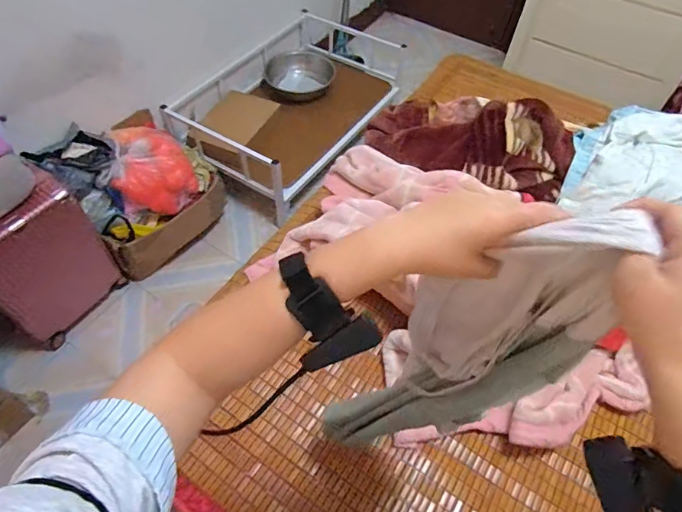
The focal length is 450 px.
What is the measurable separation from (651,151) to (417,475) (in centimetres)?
99.8

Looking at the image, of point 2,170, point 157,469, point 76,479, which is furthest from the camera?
point 2,170

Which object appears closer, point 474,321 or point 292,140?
point 474,321

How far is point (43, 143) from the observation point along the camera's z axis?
1320mm

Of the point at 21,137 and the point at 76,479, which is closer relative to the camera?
the point at 76,479

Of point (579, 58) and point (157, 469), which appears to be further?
point (579, 58)

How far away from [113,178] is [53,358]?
1.949 feet

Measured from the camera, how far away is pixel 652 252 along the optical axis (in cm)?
29.4

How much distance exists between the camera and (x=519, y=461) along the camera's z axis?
35.92 inches

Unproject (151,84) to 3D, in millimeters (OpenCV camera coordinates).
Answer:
(-669, -606, 1560)

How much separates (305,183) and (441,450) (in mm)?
1166

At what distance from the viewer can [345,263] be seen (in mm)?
351

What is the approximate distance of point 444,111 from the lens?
4.737 ft

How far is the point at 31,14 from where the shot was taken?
45.08 inches

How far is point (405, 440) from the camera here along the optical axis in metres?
0.91

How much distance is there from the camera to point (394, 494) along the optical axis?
86.1 cm

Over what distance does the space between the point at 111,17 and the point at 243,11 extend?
666 mm

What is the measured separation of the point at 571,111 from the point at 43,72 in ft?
5.50

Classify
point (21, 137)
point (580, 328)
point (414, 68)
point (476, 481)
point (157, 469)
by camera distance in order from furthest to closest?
point (414, 68) → point (21, 137) → point (476, 481) → point (580, 328) → point (157, 469)

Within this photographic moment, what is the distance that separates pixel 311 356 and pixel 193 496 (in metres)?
0.60

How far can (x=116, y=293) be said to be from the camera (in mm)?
1507

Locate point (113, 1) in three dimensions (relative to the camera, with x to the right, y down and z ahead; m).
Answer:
(-0.683, -0.765, 1.323)

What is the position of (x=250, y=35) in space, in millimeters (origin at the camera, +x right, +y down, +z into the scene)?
(-401, -971, 1956)
